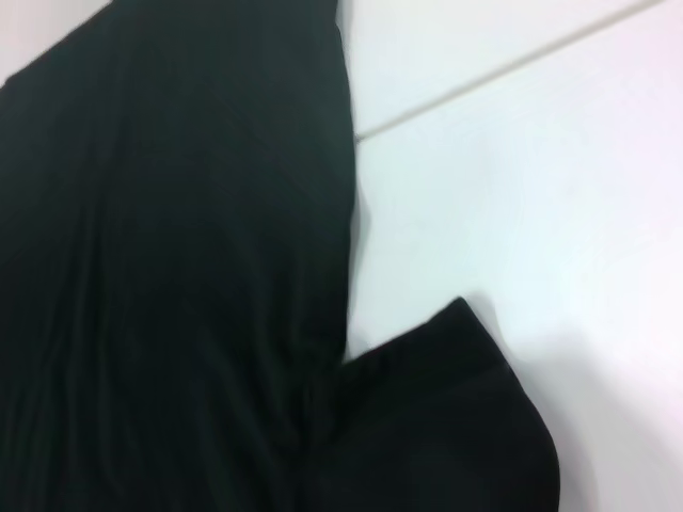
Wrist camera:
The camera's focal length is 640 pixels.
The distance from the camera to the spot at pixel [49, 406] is 432 mm.
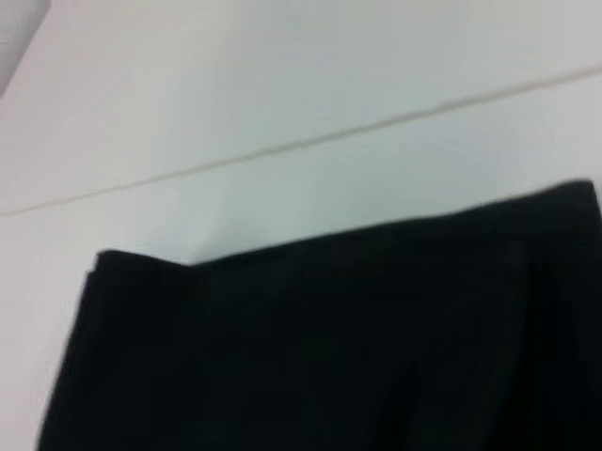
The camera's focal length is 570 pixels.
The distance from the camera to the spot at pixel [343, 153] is 340 mm.
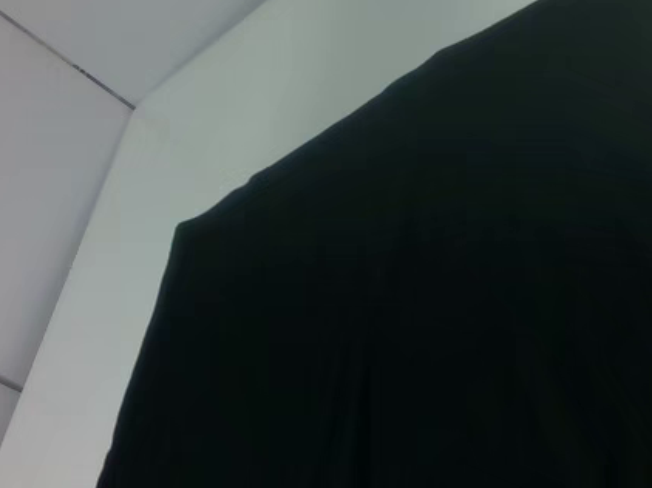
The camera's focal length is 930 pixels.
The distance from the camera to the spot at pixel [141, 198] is 1095 mm.
